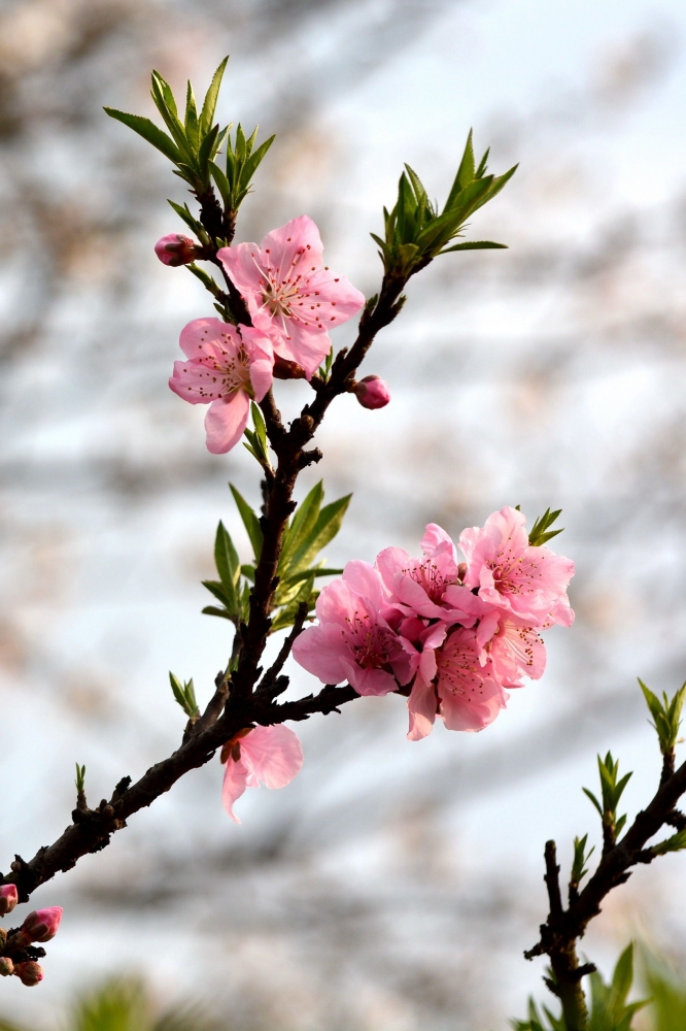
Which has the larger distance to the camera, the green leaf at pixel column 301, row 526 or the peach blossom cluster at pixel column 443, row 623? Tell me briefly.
the green leaf
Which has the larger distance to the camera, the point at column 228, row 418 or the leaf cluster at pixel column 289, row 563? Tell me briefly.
the leaf cluster at pixel column 289, row 563
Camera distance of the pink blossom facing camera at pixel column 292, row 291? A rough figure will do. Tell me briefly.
The camera is 16 in from the pink blossom facing camera at pixel column 292, row 291.
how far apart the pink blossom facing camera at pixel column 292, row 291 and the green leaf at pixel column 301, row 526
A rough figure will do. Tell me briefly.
Best guess: 3 in.
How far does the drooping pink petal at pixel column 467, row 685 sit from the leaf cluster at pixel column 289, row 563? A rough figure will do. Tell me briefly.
I get 3 in.
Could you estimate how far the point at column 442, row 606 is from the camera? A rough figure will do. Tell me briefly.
Estimated at 15 in.
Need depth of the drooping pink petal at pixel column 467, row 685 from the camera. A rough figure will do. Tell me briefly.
I'd say 15 in.
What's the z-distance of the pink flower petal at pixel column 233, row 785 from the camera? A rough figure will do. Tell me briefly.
Depth: 16 in.
